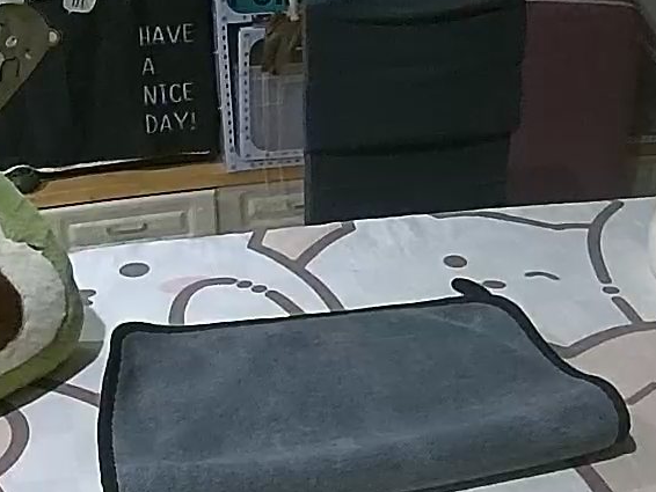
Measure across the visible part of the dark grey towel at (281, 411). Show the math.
Physical size ≈ 30.3 cm
Edge pixels: (99, 435), (583, 372)
Size in pixels = sqrt((583 - 99)^2 + (435 - 372)^2) = 488 px
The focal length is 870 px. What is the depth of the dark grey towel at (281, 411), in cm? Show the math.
Distance from the camera = focal length * physical size / size in pixels = 870 * 30.3 / 488 = 54.0 cm
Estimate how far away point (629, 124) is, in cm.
215.2
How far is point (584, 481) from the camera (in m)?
0.47
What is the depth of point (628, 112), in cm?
212.7
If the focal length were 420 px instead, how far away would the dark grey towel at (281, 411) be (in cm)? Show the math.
Distance from the camera = focal length * physical size / size in pixels = 420 * 30.3 / 488 = 26.1 cm
